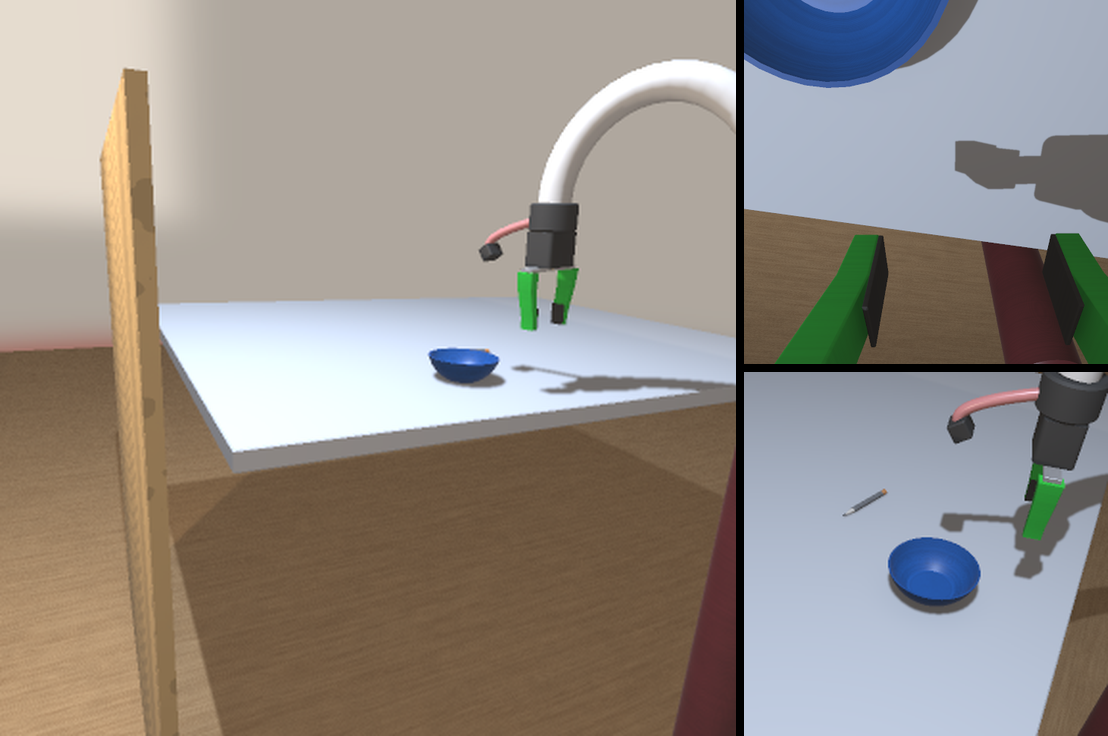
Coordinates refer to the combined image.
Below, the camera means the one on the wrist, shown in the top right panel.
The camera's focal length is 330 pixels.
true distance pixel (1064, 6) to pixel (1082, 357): 2.48 meters
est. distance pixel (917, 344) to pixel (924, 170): 2.00 meters
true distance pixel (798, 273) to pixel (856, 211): 1.54 meters
